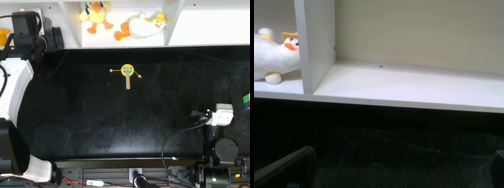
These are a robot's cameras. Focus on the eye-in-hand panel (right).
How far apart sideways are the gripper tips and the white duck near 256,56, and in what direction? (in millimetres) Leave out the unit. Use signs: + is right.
-234
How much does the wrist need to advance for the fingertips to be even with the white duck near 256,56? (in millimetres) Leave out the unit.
201
